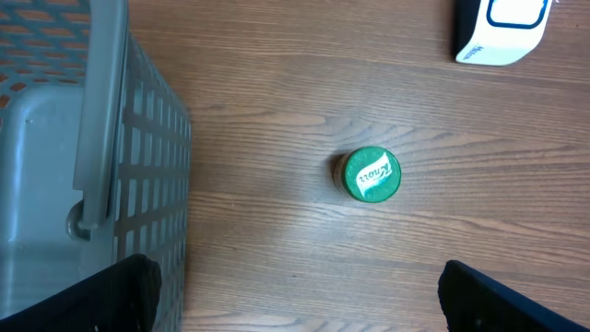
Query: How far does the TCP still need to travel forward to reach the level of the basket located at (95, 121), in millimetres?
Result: about 72 millimetres
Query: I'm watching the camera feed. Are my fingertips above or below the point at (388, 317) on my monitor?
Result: above
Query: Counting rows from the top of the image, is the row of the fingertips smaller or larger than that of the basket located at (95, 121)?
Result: larger
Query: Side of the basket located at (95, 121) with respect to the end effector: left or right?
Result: left
